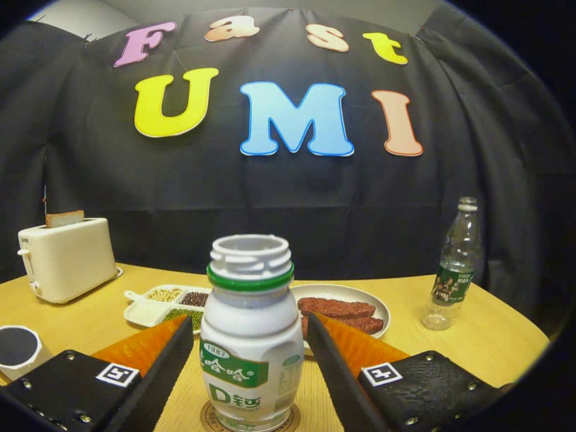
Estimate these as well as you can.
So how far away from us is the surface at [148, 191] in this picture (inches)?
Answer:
Its depth is about 27.4 in.
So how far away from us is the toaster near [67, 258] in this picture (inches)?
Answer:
Its depth is about 11.6 in.
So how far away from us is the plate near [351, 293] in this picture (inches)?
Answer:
Its depth is about 16.0 in.
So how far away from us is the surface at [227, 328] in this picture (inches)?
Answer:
Its depth is about 3.9 in.
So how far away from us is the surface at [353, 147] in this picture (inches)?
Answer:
Its depth is about 28.1 in.
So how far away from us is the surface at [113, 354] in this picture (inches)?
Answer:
Its depth is about 2.6 in.
